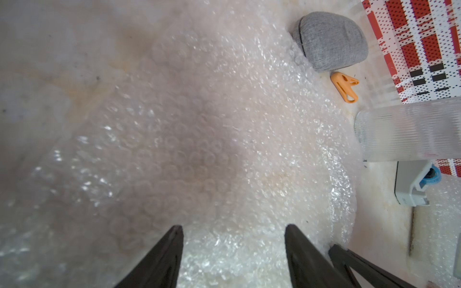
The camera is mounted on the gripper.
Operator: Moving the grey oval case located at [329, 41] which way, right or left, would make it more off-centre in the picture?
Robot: Right
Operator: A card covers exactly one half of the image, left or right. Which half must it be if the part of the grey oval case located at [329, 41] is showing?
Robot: Left
